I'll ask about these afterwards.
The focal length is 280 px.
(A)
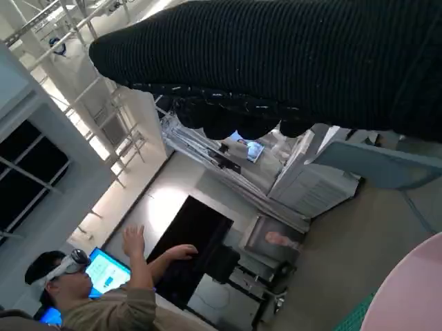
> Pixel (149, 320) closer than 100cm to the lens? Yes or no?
Yes
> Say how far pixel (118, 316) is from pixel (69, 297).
24.8cm
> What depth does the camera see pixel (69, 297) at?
95.1cm
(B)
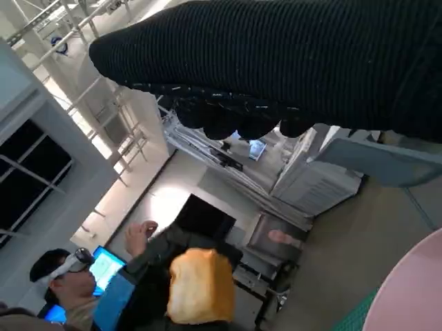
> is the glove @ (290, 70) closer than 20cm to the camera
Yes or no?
Yes
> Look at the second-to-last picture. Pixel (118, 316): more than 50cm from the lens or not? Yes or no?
Yes
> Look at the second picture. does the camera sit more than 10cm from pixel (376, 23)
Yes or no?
No
